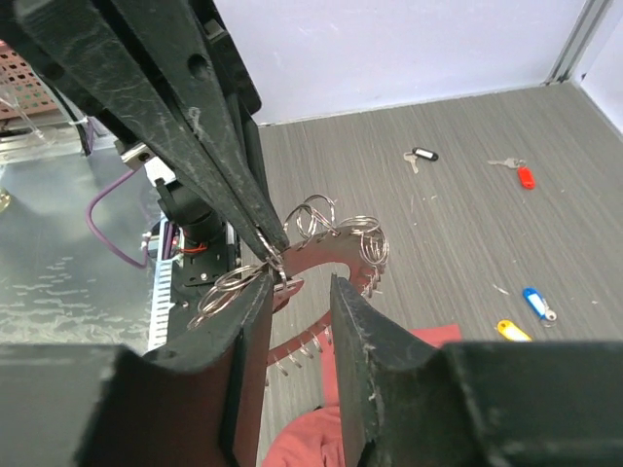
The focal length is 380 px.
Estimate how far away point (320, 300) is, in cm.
56.0
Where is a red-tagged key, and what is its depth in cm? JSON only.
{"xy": [524, 172], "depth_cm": 65.6}
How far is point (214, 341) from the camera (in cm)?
8.2
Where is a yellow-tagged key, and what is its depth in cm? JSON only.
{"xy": [507, 328], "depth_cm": 51.1}
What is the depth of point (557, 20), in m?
0.73
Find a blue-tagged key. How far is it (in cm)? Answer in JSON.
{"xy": [532, 297], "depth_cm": 53.1}
